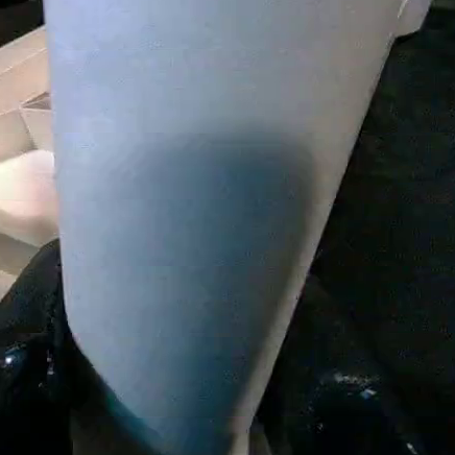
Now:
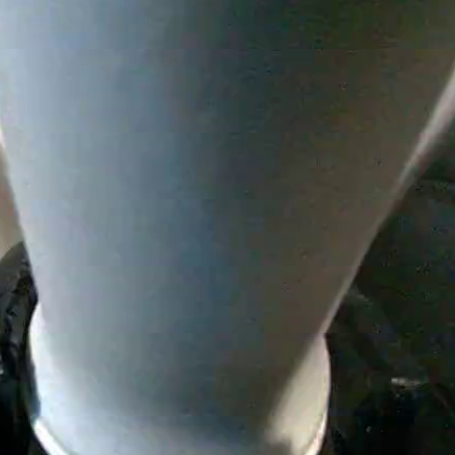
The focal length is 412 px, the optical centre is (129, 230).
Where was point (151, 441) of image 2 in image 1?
out of view
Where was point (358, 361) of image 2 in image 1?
on the gripper
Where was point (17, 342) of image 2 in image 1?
on the gripper
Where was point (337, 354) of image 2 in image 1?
on the gripper
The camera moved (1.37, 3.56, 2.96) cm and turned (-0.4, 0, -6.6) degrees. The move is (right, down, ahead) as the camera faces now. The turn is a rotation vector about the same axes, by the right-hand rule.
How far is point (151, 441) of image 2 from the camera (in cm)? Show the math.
Same point in image 1: out of view, so can't triangulate
Depth by eye ≈ 7.3 cm
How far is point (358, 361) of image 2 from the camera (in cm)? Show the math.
Same point in image 1: it moves with the camera, so can't triangulate
Depth by eye ≈ 6.6 cm
